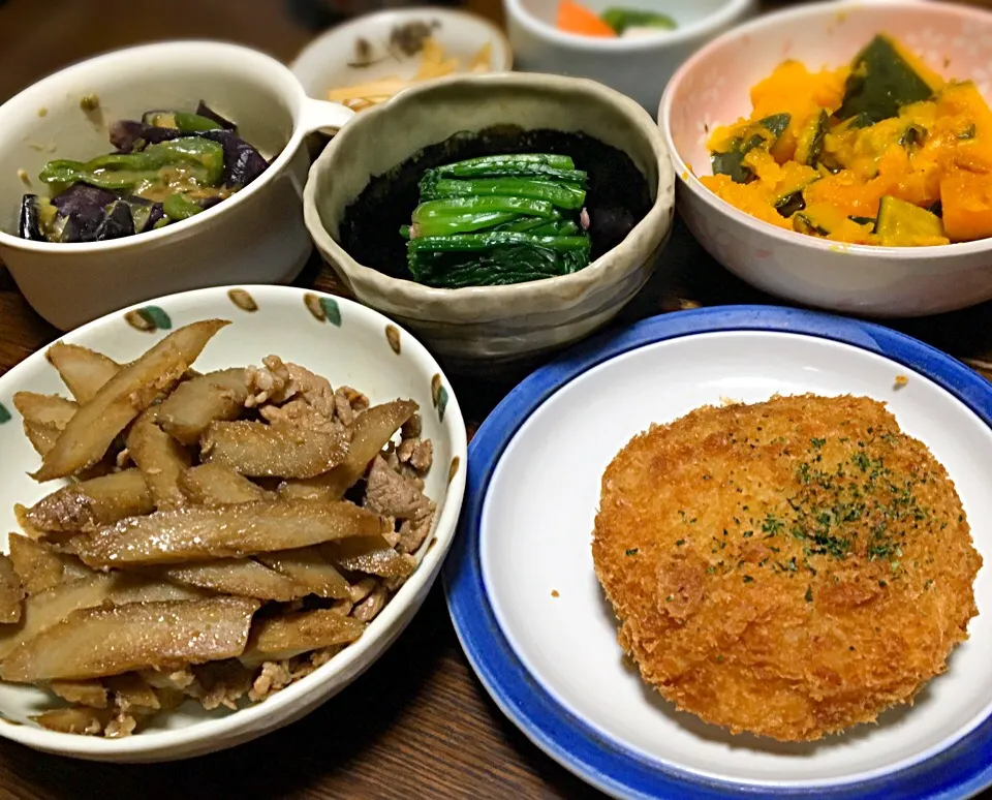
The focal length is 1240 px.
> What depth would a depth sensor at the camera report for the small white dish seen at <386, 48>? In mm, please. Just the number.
537
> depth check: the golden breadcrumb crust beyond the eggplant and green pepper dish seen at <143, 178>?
no
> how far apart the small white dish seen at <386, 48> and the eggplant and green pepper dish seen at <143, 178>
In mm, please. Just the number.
154
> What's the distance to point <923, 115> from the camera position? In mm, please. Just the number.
418
